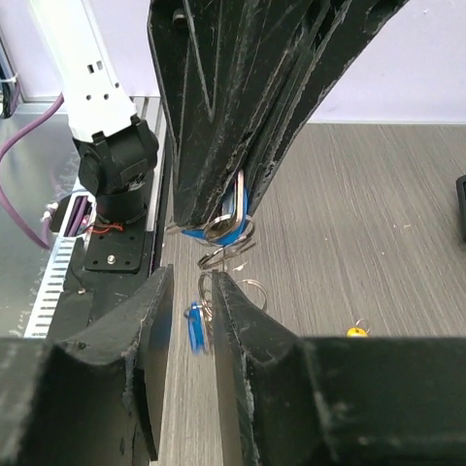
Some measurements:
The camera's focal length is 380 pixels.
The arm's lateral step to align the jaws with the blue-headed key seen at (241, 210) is 1.6 centimetres to the right.
